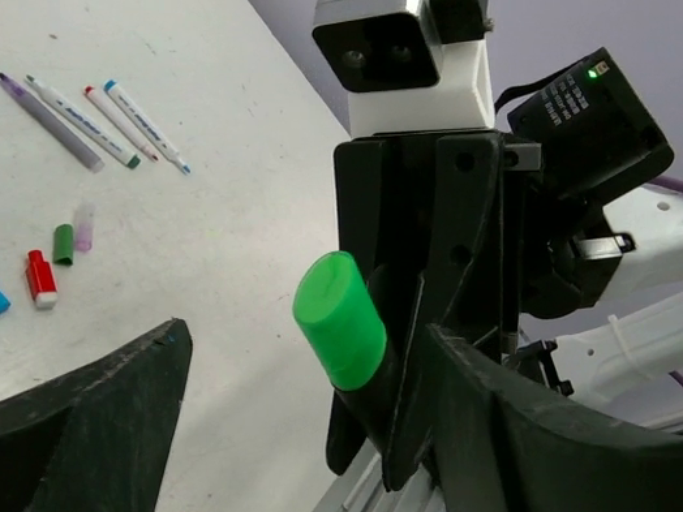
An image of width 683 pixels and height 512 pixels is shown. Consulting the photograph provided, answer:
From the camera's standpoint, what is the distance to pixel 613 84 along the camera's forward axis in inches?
9.07

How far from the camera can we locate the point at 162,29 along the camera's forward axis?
1.969 ft

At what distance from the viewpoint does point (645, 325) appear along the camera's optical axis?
18.80 inches

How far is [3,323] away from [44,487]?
0.296 metres

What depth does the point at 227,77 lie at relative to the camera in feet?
2.112

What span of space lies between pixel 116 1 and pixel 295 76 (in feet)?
0.905

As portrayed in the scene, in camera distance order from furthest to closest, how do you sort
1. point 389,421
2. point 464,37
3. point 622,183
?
point 622,183
point 464,37
point 389,421

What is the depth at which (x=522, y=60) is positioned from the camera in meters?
0.715

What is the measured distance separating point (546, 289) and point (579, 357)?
255 millimetres

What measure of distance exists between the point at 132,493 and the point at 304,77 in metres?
0.761

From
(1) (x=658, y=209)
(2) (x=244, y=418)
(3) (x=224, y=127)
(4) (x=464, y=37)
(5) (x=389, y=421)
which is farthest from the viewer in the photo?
(3) (x=224, y=127)

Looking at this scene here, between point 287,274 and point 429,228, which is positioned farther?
point 287,274

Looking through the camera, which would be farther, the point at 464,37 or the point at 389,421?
the point at 464,37

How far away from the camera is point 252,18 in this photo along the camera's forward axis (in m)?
0.774

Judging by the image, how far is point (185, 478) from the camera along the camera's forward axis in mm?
343

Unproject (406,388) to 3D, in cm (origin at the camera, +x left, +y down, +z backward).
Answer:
(-2.1, 4.3, -16.5)

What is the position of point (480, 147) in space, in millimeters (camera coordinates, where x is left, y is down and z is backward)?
(-48, -37, -180)

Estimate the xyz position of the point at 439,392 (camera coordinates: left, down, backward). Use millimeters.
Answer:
(-24, 34, -126)

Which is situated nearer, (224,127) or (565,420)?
(565,420)

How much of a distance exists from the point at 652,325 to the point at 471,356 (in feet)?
1.448

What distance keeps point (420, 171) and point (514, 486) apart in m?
0.142

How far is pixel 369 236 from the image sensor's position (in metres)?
0.195

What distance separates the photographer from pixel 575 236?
0.996 feet
